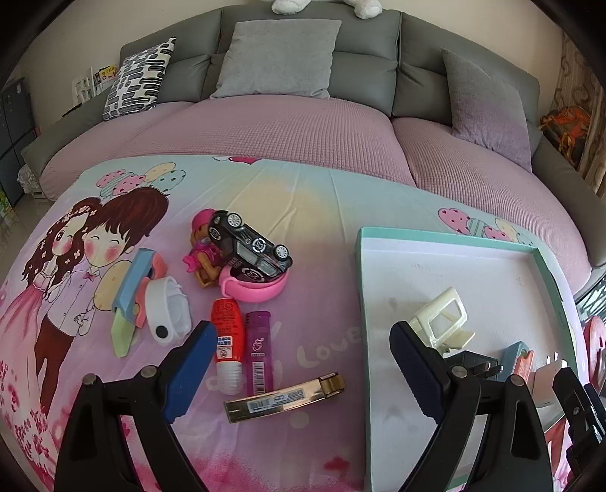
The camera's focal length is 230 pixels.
Depth of the spot at pixel (x=302, y=434) from the viewer? A rough figure will do. around 5 inches
is the camera less than 10 inches away from the spot at pixel (x=264, y=373)
Return a boolean. true
distance camera the spot at pixel (x=256, y=453)
A rough figure will do. around 5 inches
What's the depth of the spot at pixel (x=363, y=231) in this frame? A rough figure will do. around 8 inches
Camera distance of the spot at pixel (x=187, y=240)? A rough figure will do. around 9 inches
From the camera's point of view, is the spot at pixel (x=257, y=398) more than 3 inches away? Return a boolean. true
Find the distance between the spot at pixel (x=366, y=249) and the camera. A rough figure will do. around 9 inches
Please estimate how far the spot at pixel (x=256, y=453) lies from the spot at pixel (x=363, y=231). A rough figure will do. around 8 inches
